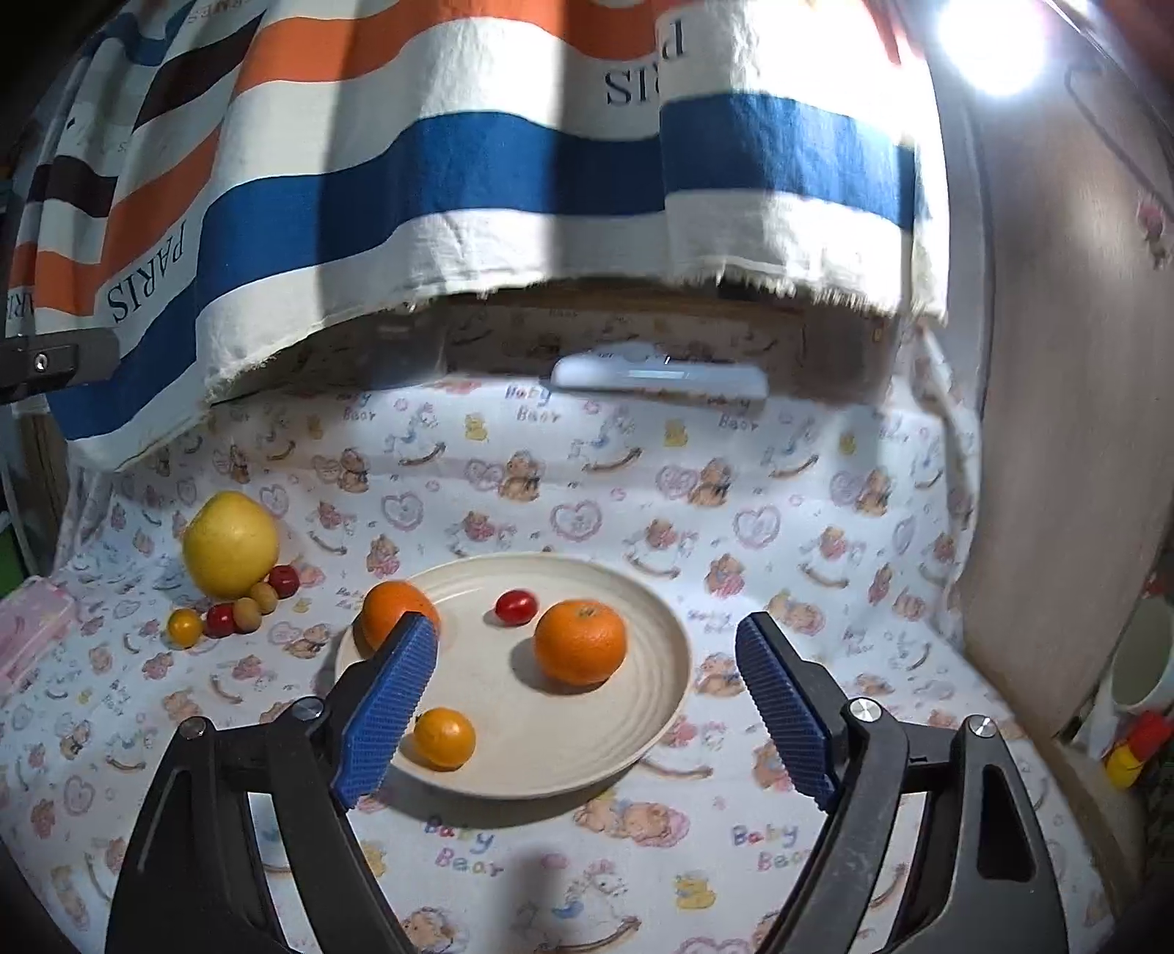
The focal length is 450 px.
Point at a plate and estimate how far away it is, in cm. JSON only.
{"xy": [548, 737], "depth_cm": 19.8}
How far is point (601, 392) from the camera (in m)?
0.283
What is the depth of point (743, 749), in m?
0.189
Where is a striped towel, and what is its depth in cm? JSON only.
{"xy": [711, 127], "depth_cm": 17.5}
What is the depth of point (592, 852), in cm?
14.1
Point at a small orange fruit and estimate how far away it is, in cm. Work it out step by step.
Position in the image: (580, 637)
Edges: (533, 642), (626, 642)
Apparent size = 626 - 533 = 93 px
True size ~ 4.8 cm
Distance from the camera = focal length * true size / apparent size = 450 * 4.8 / 93 = 23.2 cm
